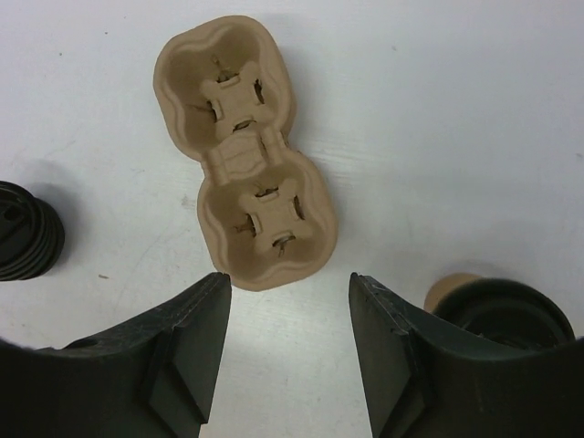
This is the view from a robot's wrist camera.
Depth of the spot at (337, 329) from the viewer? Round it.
34 cm

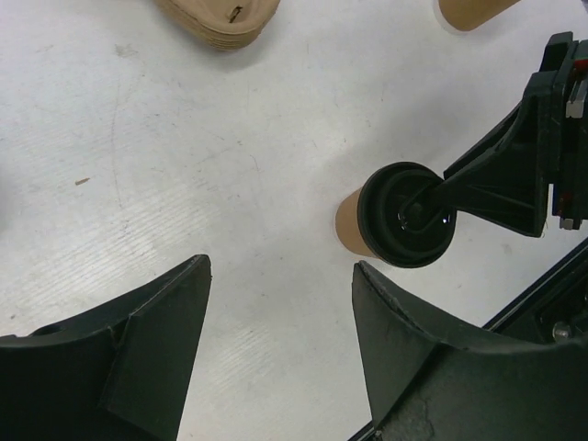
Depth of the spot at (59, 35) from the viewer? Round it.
32 cm

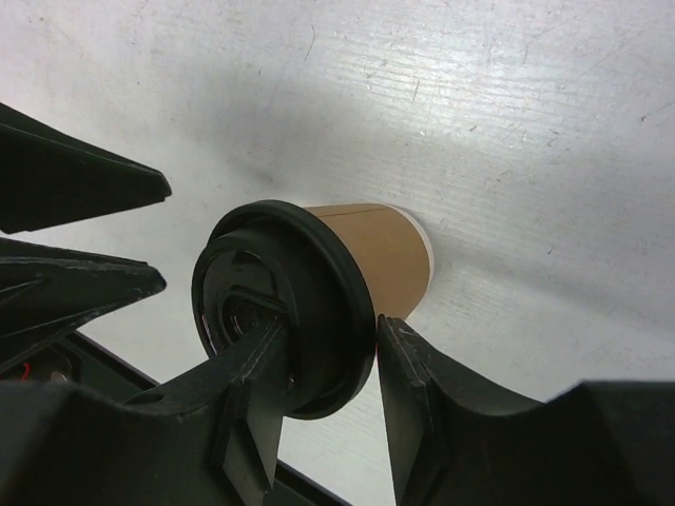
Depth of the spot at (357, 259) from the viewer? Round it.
15 cm

